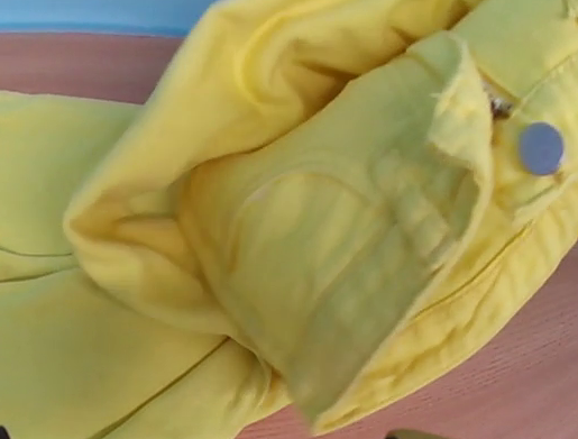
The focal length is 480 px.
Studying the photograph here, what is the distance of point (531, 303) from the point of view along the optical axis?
42.3 cm

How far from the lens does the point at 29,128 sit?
13.19 inches

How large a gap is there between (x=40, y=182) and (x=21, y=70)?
0.146m

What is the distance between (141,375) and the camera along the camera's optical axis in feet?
0.855

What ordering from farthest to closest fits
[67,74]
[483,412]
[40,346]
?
[67,74] → [483,412] → [40,346]

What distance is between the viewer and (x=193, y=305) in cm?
27.9

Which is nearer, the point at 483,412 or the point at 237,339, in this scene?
the point at 237,339

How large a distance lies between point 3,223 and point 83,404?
0.456 feet

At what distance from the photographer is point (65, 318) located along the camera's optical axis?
262 millimetres

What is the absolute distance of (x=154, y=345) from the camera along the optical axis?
10.78 inches

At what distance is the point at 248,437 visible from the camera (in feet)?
0.856

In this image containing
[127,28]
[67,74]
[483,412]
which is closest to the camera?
[483,412]

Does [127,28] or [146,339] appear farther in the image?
[127,28]

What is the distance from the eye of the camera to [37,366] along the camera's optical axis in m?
0.238

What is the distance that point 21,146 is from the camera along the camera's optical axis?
0.323 m

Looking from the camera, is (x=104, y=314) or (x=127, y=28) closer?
(x=104, y=314)

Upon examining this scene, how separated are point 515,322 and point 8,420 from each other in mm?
419

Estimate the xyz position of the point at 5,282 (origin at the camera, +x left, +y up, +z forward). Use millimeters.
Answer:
(179, -40, 259)

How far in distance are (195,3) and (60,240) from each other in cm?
33.5

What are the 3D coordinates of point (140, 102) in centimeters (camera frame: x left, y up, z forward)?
(12.9, 10.5, 39.6)

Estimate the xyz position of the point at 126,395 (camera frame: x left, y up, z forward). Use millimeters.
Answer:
(92, -103, 249)

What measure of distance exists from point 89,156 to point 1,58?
16.6 centimetres

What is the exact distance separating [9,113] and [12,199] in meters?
0.093
